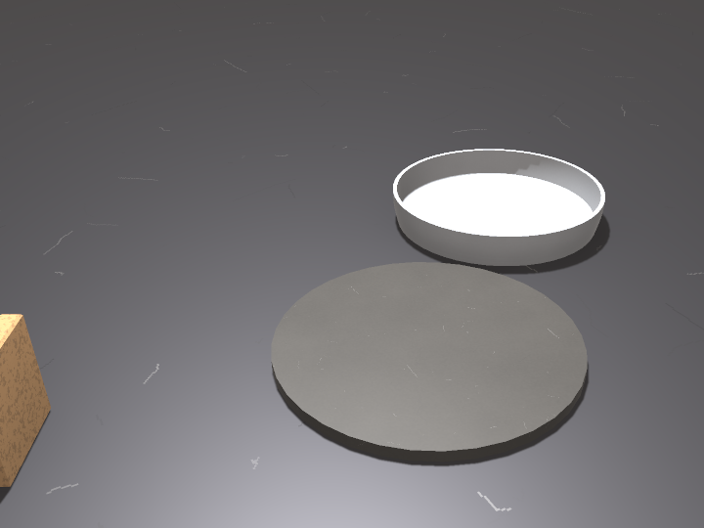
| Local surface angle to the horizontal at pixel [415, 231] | 81 degrees |
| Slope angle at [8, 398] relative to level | 90 degrees |
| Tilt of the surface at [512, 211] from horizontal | 0 degrees |
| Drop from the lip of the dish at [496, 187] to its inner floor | 1 centimetre |
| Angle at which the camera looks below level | 30 degrees |
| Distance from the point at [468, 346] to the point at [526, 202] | 12 centimetres |
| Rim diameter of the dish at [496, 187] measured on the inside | 9 centimetres |
